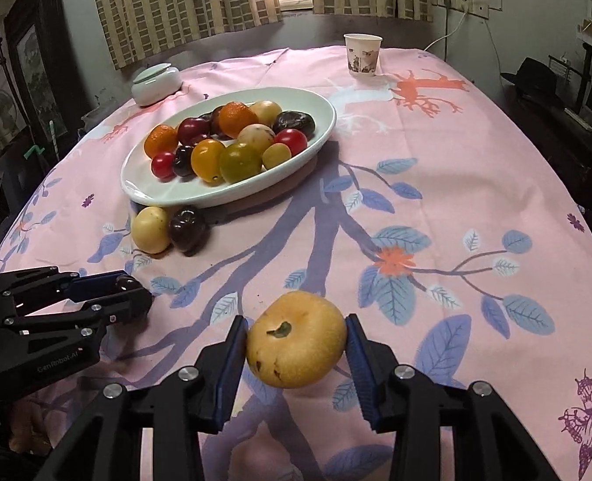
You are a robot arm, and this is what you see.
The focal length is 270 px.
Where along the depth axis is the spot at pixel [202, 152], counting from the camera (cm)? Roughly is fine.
23 cm
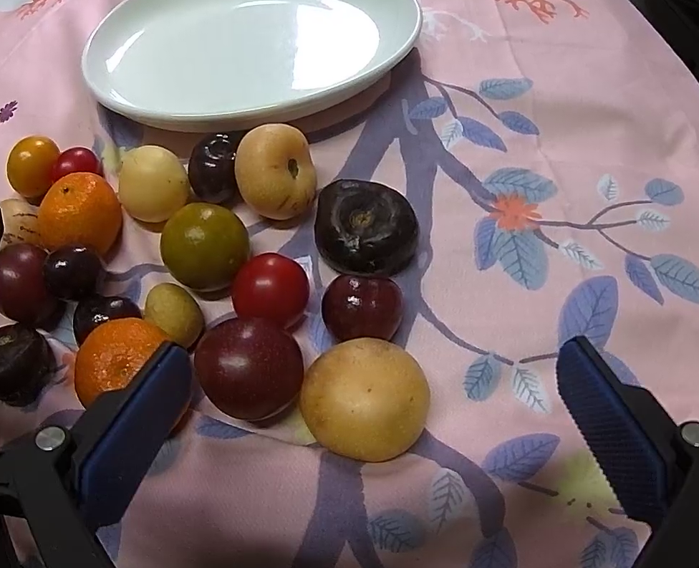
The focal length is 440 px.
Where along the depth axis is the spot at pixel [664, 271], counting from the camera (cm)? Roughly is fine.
19 cm
